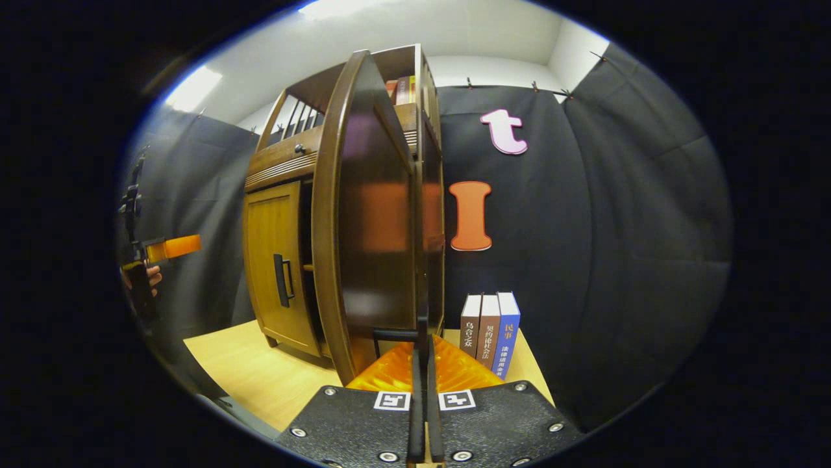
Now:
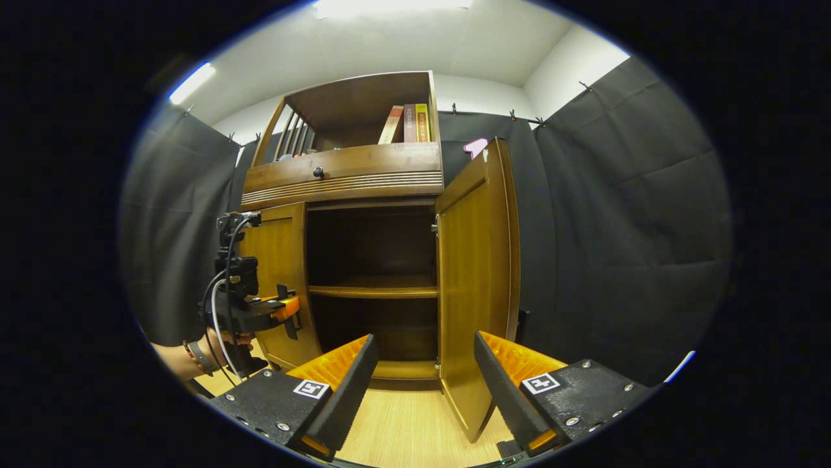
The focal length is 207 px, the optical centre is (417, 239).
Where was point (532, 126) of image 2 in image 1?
[559, 98]
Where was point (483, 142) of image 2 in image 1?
[502, 112]
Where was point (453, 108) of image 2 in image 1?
[468, 82]
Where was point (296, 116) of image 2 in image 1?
[302, 104]
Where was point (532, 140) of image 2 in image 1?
[559, 111]
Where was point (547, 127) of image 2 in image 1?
[575, 99]
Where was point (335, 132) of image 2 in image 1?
hidden
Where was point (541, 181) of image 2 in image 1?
[572, 154]
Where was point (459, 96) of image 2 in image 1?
[481, 73]
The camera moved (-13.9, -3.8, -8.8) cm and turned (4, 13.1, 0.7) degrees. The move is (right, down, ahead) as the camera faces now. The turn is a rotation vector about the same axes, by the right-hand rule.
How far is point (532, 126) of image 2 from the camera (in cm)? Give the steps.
Same point in image 1: (559, 98)
Lens distortion: too large to triangulate
Estimated depth ~ 101.8 cm
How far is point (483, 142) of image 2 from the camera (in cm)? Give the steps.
Same point in image 1: (502, 112)
Lens distortion: too large to triangulate
Estimated depth ~ 95.5 cm
